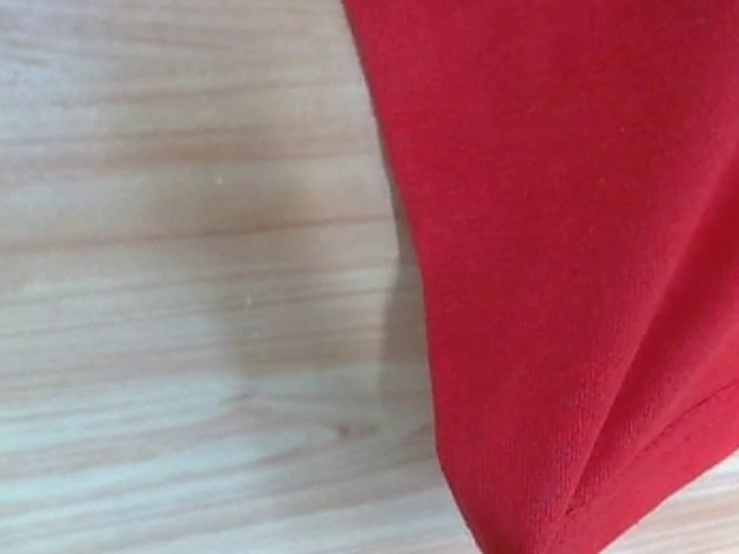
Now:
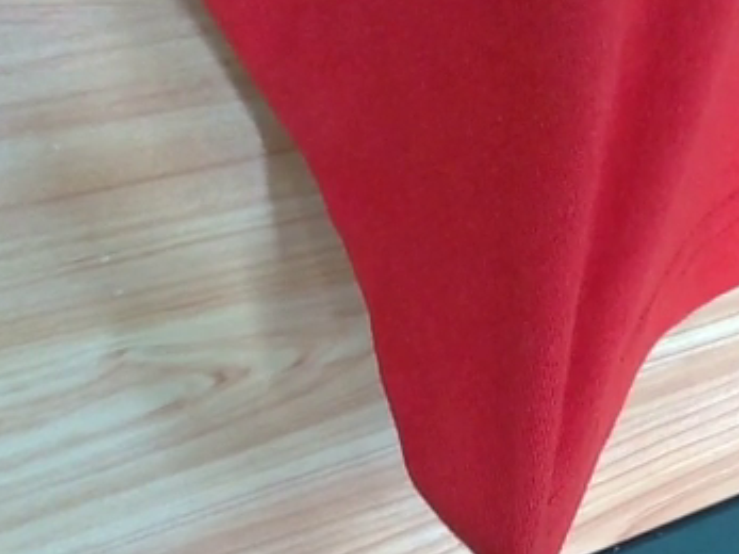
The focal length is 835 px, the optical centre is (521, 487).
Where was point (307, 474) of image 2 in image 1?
[414, 535]
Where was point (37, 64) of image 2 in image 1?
[213, 93]
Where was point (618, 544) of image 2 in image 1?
out of view
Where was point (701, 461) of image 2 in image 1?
out of view
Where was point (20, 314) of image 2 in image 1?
[148, 346]
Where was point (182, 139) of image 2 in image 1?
[352, 186]
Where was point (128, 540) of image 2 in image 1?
out of view
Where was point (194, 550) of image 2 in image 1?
out of view
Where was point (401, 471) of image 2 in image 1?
hidden
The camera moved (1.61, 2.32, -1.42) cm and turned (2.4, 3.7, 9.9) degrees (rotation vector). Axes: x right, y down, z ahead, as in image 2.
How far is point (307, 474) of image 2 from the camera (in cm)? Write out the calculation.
In image 1: (414, 535)
Lens distortion: small
Without the rotation = (414, 535) rotated by (-2.4, -3.7, -9.9) degrees = (371, 593)
Shift in y = 593 - 474 = 119 px
Pixels from centre = 593 - 487 = 106 px
Depth = (focal length · move down - pixels from centre · move ahead) / shift = (835 · 2.32 - 106 · (-1.42)) / 119 = (1937.2 - (-150.52)) / 119 = 2087.72 / 119 = 17.5 cm
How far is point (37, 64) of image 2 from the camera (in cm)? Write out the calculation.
In image 1: (213, 93)
Lens distortion: too large to triangulate
Depth ≈ 12.0 cm
